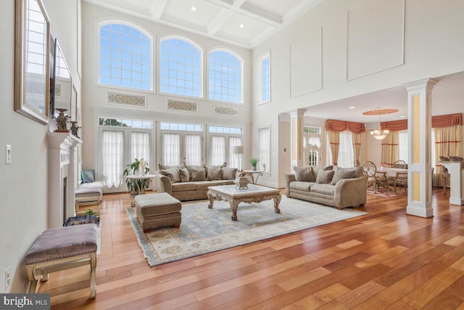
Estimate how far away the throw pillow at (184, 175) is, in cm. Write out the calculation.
Edges: (184, 167), (184, 182)
Real span ~ 38.8 cm
Apparent span = 182 - 167 = 15 px
Focal length ~ 230 px
Distance from the camera = focal length * real span / apparent span = 230 * 38.8 / 15 = 594.9 cm
